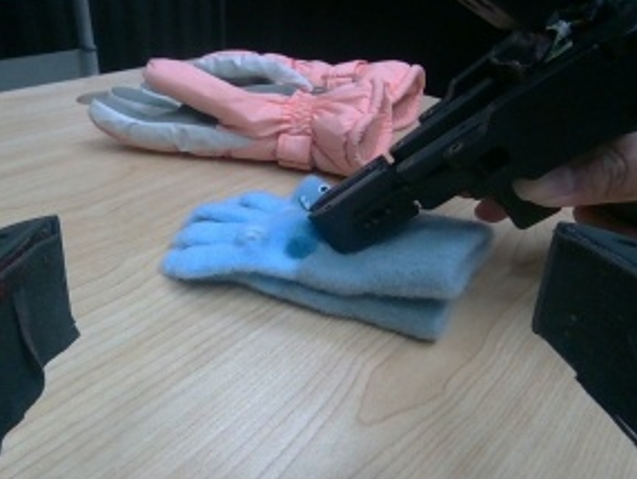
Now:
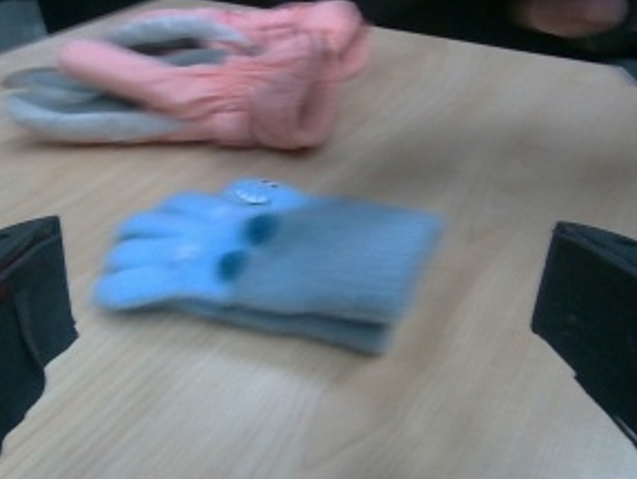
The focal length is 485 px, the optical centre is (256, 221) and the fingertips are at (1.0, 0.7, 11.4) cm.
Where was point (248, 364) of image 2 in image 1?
[304, 336]
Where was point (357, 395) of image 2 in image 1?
[409, 372]
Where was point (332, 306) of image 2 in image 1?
[392, 287]
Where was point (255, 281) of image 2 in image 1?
[317, 262]
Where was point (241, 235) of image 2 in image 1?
[305, 226]
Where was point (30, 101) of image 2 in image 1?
[110, 107]
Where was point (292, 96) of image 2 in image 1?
[354, 125]
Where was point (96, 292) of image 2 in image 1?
[163, 264]
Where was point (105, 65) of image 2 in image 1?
[187, 80]
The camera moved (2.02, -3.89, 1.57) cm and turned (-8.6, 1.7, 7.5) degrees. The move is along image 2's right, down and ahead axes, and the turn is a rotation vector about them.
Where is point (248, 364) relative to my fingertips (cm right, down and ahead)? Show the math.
Same point in image 1: (304, 336)
Lens distortion: small
Corrected for the turn = (304, 336) rotated by (8.6, -1.7, -7.5) degrees = (298, 255)
Disparity in y = 255 - 364 = -109 px
Pixels from centre = 255 - 221 = 34 px
Depth = (focal length * move down - pixels from centre * move ahead) / disparity = (485 * (-3.89) - 34 * 1.57) / (-109) = (-1886.65 - 53.38) / (-109) = -1940.03 / (-109) = 17.8 cm
Right of the camera = (x - centre x) * depth / focal length = (248 - 256) * 17.8 / 485 = -0.3 cm
Down from the camera = (y - centre y) * depth / focal length = (364 - 221) * 17.8 / 485 = 5.2 cm
From the fingertips = (right, down, depth) - fingertips = (-0.3, 5.2, 17.8) - (1.0, 0.7, 11.4) = (-1.3, 4.5, 6.4) cm
Between the fingers? no
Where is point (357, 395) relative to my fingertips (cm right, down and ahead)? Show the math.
Same point in image 1: (409, 372)
Lens distortion: small
Corrected for the turn = (409, 372) rotated by (8.6, -1.7, -7.5) degrees = (402, 275)
Disparity in y = 275 - 395 = -120 px
Pixels from centre = 275 - 221 = 54 px
Depth = (focal length * move down - pixels from centre * move ahead) / disparity = (485 * (-3.89) - 54 * 1.57) / (-120) = (-1886.65 - 84.78) / (-120) = -1971.43 / (-120) = 16.4 cm
Right of the camera = (x - centre x) * depth / focal length = (357 - 256) * 16.4 / 485 = 3.4 cm
Down from the camera = (y - centre y) * depth / focal length = (395 - 221) * 16.4 / 485 = 5.9 cm
From the fingertips = (right, down, depth) - fingertips = (3.4, 5.9, 16.4) - (1.0, 0.7, 11.4) = (2.4, 5.2, 5.0) cm
Between the fingers? no
